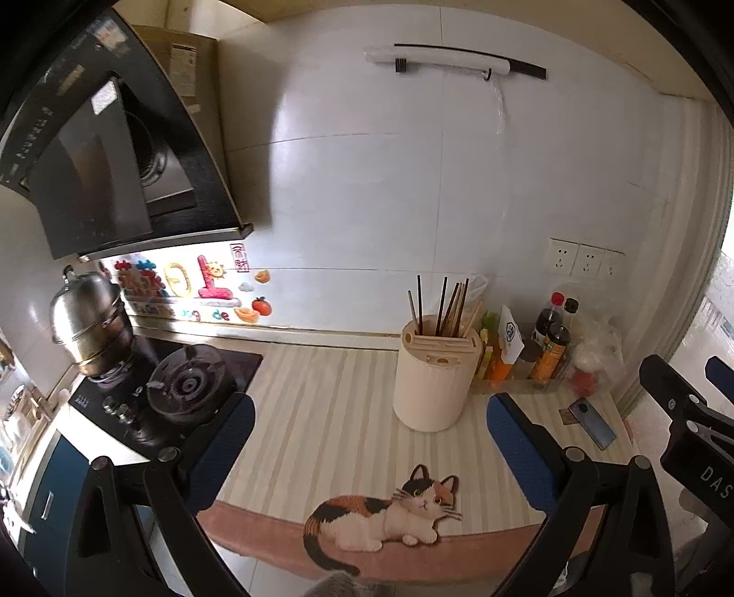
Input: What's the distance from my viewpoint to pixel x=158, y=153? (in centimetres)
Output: 42.0 centimetres
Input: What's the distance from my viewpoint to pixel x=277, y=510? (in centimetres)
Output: 37.3 centimetres
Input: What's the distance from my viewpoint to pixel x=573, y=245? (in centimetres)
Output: 50.2 centimetres
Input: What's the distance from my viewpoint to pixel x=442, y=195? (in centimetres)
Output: 48.7 centimetres
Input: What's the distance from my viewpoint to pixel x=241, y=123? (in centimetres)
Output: 44.5 centimetres
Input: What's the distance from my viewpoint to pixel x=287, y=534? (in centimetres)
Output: 33.4 centimetres
